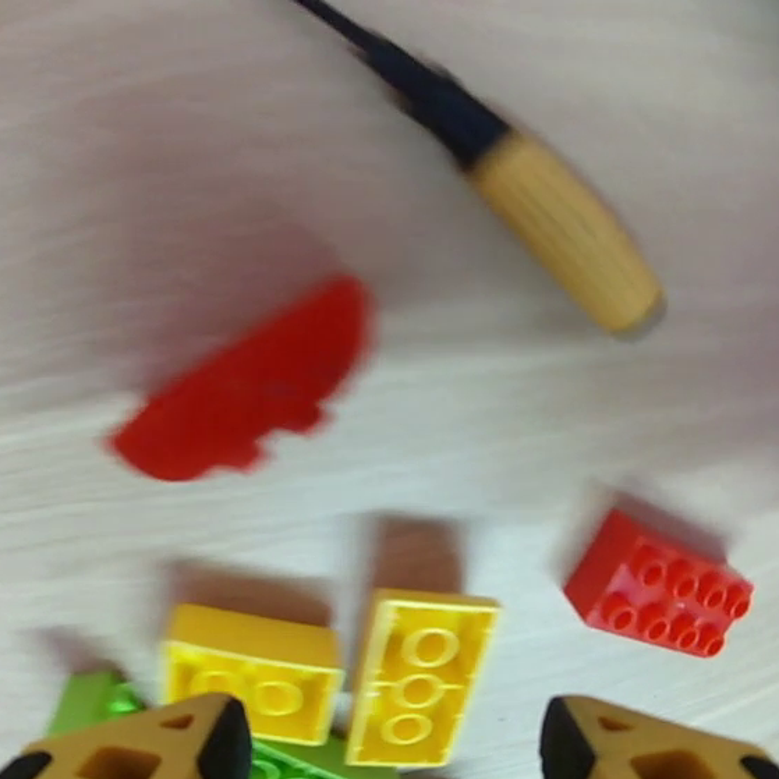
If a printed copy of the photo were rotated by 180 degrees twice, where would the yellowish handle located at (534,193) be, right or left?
right
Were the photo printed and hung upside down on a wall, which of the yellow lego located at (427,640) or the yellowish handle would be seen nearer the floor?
the yellowish handle
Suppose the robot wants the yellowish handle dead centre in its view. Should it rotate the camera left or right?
right
